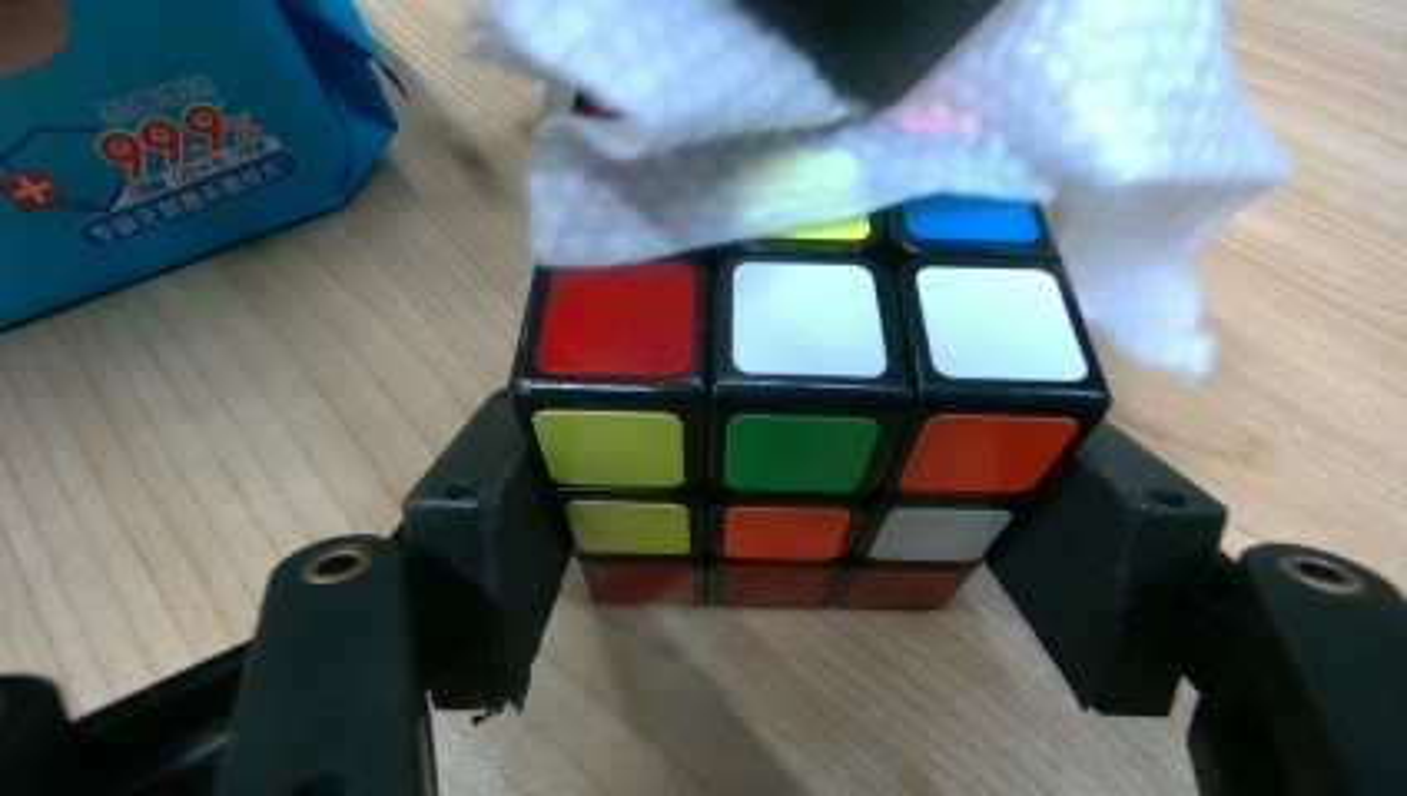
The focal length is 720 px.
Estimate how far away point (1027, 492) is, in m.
0.074
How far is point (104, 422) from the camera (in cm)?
13.1
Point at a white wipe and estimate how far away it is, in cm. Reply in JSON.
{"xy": [1060, 150], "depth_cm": 7.9}
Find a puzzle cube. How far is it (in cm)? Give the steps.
Location: (801, 426)
Opposite edges: (541, 475), (1095, 372)
Apparent span = √((1095 - 541)² + (475 - 372)²) = 563 px
Physical span ≈ 5.3 cm
Distance from the camera = focal length × physical span / apparent span = 720 × 5.3 / 563 = 6.8 cm
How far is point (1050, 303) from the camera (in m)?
0.068
